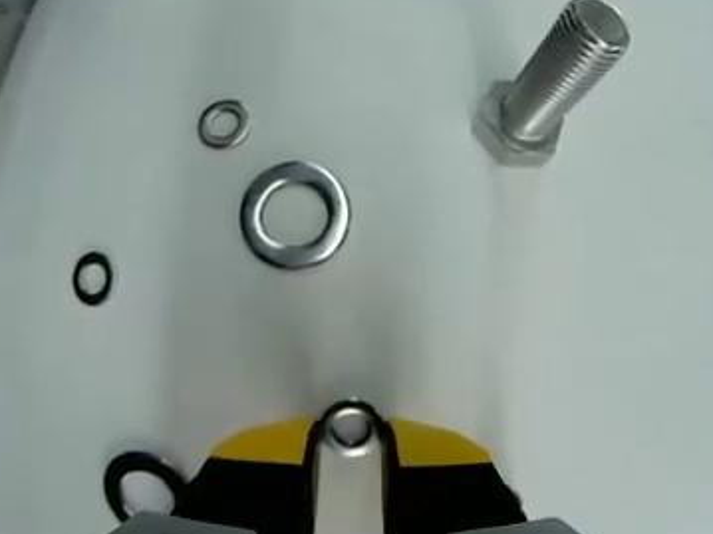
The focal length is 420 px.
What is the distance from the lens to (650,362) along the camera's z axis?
5.27 inches

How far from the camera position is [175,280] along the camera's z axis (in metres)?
0.131

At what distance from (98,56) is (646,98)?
25.0cm

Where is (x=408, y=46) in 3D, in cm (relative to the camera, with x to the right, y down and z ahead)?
(2.1, -8.5, 14.7)

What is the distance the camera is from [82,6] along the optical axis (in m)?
0.147

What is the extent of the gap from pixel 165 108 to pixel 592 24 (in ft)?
0.472

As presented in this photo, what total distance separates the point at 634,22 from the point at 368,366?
0.706 feet

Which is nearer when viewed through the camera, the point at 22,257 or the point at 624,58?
the point at 22,257

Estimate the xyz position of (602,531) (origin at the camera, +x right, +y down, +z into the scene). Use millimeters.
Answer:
(100, 107, 123)

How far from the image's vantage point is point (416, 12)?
150 millimetres

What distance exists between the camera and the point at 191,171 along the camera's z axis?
136 millimetres

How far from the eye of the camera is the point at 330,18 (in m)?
0.148

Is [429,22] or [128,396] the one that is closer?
[128,396]

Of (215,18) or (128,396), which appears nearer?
(128,396)

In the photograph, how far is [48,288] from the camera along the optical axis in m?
0.128

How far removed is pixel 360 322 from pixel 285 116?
76mm

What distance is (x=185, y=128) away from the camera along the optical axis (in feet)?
0.454

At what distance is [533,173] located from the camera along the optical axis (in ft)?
0.465

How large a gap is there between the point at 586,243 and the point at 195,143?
146mm

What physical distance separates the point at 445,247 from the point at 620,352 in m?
0.080

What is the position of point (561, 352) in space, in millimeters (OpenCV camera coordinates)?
(71, 30, 133)
